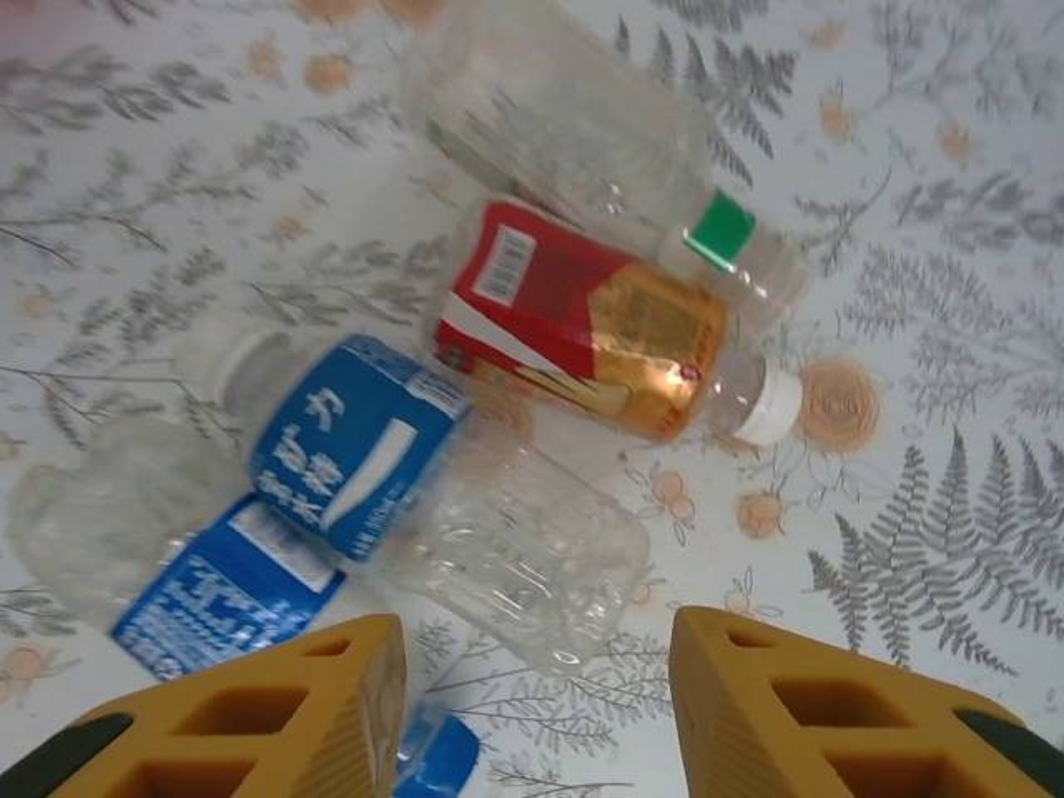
Taking horizontal pixel position as a number rising toward the right, does the red-labelled bottle at (574, 325) score higher than the blue-labelled bottle at (351, 439)?
Yes.

If I poke the left side of the blue-labelled bottle at (351, 439), as seen in the image, does it move closer to the red-labelled bottle at (574, 325)?
Yes.

